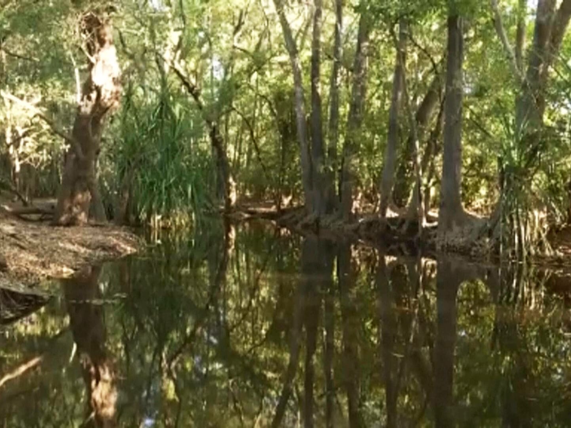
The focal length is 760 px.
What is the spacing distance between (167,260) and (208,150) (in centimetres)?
1216

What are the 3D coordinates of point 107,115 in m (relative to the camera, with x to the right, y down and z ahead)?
(-4.33, -2.39, 18.41)

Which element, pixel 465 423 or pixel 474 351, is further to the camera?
pixel 474 351

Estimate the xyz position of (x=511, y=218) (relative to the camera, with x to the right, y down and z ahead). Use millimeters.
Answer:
(4503, 91, 15469)

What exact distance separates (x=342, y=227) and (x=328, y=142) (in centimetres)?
303

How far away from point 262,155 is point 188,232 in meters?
12.2

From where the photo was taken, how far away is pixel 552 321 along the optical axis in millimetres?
10211

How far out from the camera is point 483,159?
2205 centimetres

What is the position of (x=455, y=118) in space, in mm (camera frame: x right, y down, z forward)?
(4015, -2266, 18279)

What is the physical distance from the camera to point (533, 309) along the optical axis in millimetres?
11065

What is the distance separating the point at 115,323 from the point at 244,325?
1.64 m

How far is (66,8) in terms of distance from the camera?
15327mm

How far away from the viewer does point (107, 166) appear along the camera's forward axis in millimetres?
22315

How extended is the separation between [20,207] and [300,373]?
15901mm

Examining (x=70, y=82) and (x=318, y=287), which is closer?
(x=318, y=287)

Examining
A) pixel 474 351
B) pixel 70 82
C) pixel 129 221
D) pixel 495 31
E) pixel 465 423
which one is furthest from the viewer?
pixel 70 82

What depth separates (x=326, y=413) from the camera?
6.38 m

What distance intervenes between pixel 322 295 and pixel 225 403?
17.8 ft

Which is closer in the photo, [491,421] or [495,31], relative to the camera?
[491,421]

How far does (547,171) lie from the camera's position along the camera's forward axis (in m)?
15.8

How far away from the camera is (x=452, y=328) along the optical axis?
962 centimetres

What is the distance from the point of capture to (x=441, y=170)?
21.7 m

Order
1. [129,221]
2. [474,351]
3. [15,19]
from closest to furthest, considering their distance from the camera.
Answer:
[474,351] → [15,19] → [129,221]
